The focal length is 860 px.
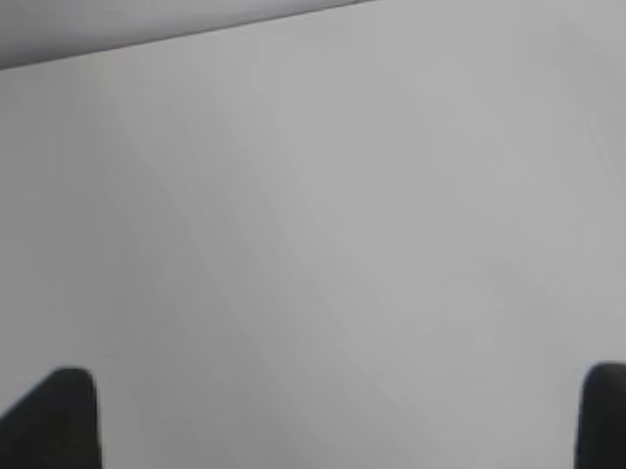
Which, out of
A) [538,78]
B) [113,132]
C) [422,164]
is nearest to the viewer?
[113,132]

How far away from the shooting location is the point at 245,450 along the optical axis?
0.319 meters

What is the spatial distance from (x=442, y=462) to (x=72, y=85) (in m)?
0.229

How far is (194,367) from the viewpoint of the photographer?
0.330 meters

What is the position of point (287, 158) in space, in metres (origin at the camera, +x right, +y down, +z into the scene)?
(-0.012, -0.037, 0.417)

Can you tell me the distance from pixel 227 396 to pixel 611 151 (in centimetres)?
32.1

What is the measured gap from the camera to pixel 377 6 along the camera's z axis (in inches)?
20.85

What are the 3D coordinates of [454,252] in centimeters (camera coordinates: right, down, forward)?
(7.0, 0.9, 42.5)

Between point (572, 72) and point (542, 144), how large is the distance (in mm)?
93

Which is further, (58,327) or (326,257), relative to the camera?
(326,257)

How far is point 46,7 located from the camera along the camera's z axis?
366 millimetres

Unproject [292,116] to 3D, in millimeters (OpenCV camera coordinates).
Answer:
(-10, -60, 437)

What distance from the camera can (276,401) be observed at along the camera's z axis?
0.336 metres

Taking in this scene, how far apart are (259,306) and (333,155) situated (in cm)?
10.5

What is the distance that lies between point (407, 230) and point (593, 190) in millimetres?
147

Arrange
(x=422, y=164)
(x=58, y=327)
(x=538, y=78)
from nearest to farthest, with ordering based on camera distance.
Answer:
(x=58, y=327)
(x=422, y=164)
(x=538, y=78)

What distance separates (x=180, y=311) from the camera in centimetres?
34.2

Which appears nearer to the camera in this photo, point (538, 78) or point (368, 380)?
point (368, 380)

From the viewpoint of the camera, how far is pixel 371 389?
357 mm

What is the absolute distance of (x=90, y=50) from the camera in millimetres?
408

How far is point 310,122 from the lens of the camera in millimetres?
440

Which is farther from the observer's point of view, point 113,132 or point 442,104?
point 442,104

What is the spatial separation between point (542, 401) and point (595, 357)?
4.8 cm
